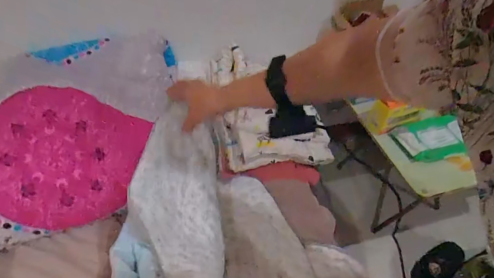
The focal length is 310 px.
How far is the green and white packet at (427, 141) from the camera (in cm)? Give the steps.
Opposite edges: (388, 136), (456, 119)
Actual size ~ 20.5 cm
Apparent size = sqrt((456 - 388)**2 + (136 - 119)**2) = 70 px
Depth = focal length * actual size / apparent size = 310 * 20.5 / 70 = 90.8 cm
